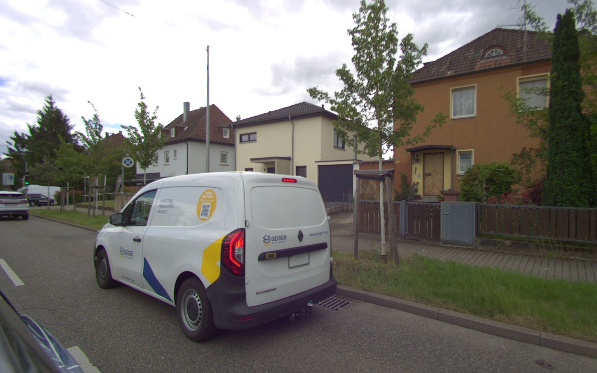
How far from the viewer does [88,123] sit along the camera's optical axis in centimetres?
1676

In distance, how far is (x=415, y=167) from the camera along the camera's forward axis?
53.6ft

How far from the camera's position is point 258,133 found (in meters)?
24.8

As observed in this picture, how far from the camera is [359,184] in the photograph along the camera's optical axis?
729 inches

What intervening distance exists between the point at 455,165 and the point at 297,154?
10.7 m

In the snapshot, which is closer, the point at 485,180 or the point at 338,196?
the point at 338,196

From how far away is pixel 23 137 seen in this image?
55413mm

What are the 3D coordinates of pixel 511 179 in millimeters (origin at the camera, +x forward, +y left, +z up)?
(9288, -6504, 186)

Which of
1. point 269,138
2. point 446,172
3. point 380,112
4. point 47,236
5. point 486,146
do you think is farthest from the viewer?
point 269,138

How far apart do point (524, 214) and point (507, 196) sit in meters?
3.17

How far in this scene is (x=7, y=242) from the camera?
9.69 m

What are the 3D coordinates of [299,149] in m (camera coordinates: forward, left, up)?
(22.49, -0.40, 2.56)

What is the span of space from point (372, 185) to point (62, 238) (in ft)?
47.9

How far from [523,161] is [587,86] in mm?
5265

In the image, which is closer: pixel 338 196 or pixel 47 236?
pixel 338 196

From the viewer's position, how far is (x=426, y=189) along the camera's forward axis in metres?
16.1

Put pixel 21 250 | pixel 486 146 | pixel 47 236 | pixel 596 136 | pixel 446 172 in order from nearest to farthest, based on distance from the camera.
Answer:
pixel 596 136 → pixel 21 250 → pixel 47 236 → pixel 486 146 → pixel 446 172

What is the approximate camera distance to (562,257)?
246 inches

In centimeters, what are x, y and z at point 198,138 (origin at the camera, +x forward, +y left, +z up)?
(3179, 974, 468)

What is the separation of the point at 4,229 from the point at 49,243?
6242 mm

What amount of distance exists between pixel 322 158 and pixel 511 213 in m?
15.1

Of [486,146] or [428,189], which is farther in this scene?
[428,189]

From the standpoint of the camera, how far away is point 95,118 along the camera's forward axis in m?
17.1
